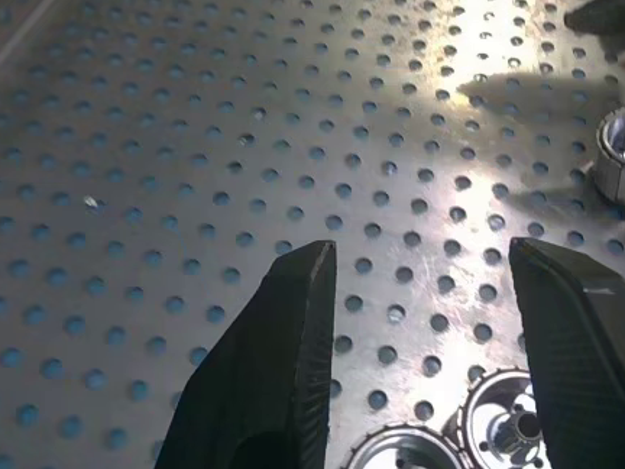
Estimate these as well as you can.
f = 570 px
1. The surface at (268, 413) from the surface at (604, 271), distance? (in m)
approximately 0.052 m
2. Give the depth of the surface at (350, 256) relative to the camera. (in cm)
approximately 20.4 cm
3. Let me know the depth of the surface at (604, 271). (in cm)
approximately 8.0 cm
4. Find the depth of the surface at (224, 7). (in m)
approximately 0.275 m
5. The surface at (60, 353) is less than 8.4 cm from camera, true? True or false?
false
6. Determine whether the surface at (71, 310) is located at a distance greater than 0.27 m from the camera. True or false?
false
